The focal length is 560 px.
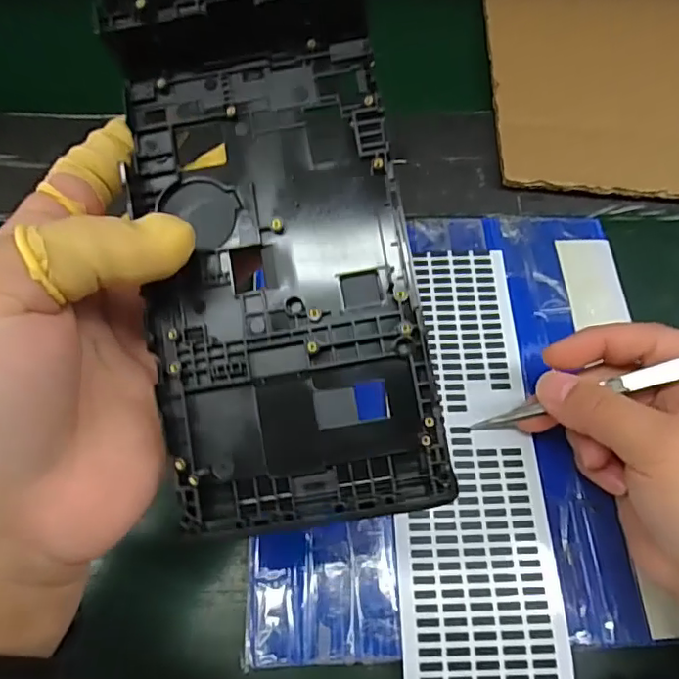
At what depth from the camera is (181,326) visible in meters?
0.16

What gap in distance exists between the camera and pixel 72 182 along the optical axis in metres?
0.17

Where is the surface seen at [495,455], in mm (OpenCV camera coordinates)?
(70, 52, 251)

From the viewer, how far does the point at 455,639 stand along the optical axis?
220mm

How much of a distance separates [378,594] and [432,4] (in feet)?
1.33

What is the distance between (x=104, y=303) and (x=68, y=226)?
4.0 cm

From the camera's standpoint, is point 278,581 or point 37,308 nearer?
point 37,308

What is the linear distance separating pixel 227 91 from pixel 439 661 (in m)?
0.22

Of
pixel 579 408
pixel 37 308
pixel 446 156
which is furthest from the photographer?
pixel 446 156

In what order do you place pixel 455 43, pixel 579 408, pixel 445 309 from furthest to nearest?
pixel 455 43
pixel 445 309
pixel 579 408

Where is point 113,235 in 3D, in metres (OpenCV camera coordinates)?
(-0.054, -0.025, 0.135)

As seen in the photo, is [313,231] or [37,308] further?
[313,231]

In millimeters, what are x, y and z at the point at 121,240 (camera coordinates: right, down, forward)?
(-52, -24, 135)

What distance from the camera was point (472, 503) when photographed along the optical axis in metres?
0.24

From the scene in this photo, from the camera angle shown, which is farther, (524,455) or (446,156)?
(446,156)

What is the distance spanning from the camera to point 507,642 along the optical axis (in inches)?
8.66

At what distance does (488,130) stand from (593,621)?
27.4 centimetres

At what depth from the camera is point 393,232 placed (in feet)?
0.53

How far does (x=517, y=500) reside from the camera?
0.24 metres

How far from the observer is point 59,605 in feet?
0.49

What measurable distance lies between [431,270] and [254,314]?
0.15 metres

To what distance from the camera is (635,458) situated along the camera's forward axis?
19.7 centimetres
